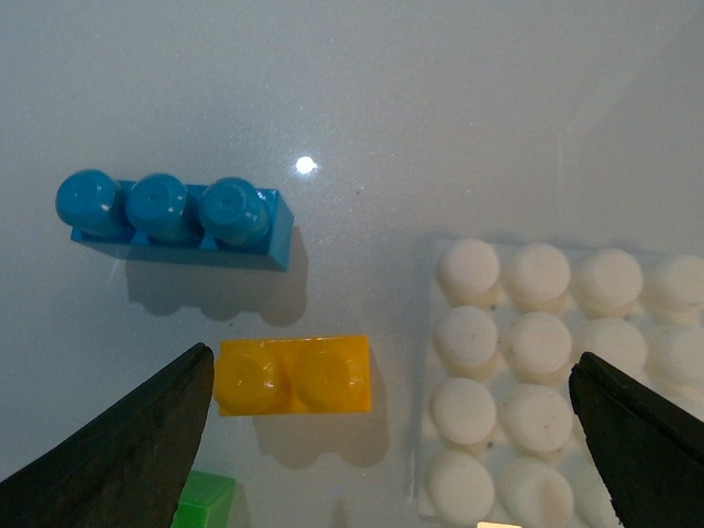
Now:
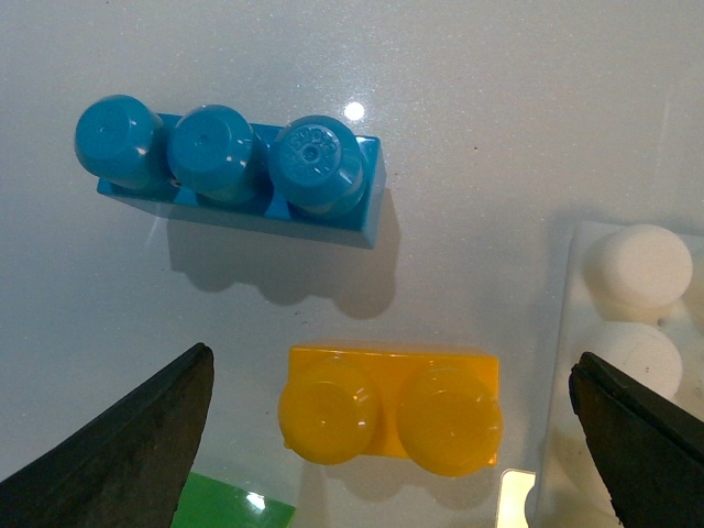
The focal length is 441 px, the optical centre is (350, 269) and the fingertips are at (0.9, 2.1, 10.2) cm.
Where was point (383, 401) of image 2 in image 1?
[288, 373]
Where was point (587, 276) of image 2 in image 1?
[439, 279]
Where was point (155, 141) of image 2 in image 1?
[116, 200]
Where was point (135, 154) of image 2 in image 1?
[101, 210]
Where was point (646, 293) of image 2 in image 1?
[469, 285]
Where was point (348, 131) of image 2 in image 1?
[251, 186]
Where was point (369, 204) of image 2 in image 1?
[273, 235]
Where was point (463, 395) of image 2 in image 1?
[335, 356]
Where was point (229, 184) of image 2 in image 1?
[171, 227]
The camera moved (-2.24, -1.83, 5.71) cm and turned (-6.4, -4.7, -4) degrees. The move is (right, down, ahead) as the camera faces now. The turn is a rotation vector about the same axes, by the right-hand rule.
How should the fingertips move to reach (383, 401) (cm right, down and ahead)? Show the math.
Match in image 1: (288, 373)
Lens distortion: small
With the camera's turn undone = (288, 373) rotated by (6.4, 4.7, 4) degrees = (320, 318)
Disparity in y = 318 − 401 = -83 px
Pixels from centre = 318 − 269 = 49 px
Depth = (focal length × move down − pixels from centre × move ahead) ÷ disparity = (441 × (-1.83) − 49 × 5.71) ÷ (-83) = (-807.03 − 279.79) ÷ (-83) = -1086.82 ÷ (-83) = 13.1 cm
Right of the camera = (x − centre x) × depth ÷ focal length = (383 − 350) × 13.1 ÷ 441 = 1.0 cm
Down from the camera = (y − centre y) × depth ÷ focal length = (401 − 269) × 13.1 ÷ 441 = 3.9 cm
Offset = (right, down, depth) − fingertips = (1.0, 3.9, 13.1) − (0.9, 2.1, 10.2) = (0.1, 1.8, 2.9) cm
Between the fingers? no
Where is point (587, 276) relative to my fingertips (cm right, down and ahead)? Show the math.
Match in image 1: (439, 279)
Lens distortion: small
With the camera's turn undone = (439, 279) rotated by (6.4, 4.7, 4) degrees = (478, 237)
Disparity in x = 478 − 587 = -109 px
Pixels from centre = 478 − 350 = 128 px
Depth = (focal length × move right − pixels from centre × move ahead) ÷ disparity = (441 × (-2.24) − 128 × 5.71) ÷ (-109) = (-987.84 − 730.88) ÷ (-109) = -1718.72 ÷ (-109) = 15.8 cm
Right of the camera = (x − centre x) × depth ÷ focal length = (587 − 350) × 15.8 ÷ 441 = 8.5 cm
Down from the camera = (y − centre y) × depth ÷ focal length = (276 − 269) × 15.8 ÷ 441 = 0.3 cm
Offset = (right, down, depth) − fingertips = (8.5, 0.3, 15.8) − (0.9, 2.1, 10.2) = (7.6, -1.8, 5.6) cm
Between the fingers? no
